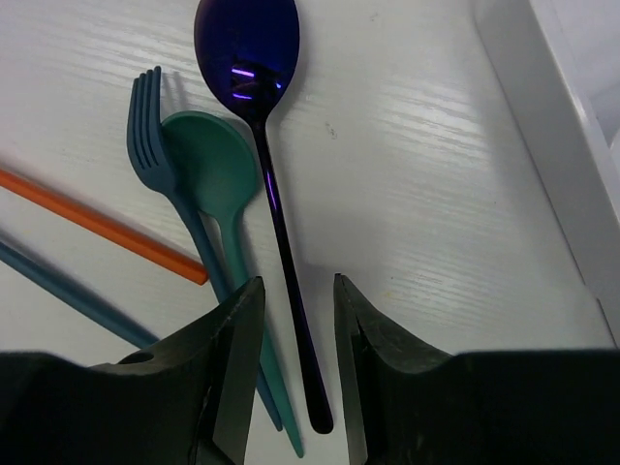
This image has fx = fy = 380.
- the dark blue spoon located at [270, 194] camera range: 6 inches
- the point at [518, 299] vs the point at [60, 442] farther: the point at [518, 299]
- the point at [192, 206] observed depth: 6 inches
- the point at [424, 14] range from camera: 5 inches
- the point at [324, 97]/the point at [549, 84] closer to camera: the point at [549, 84]
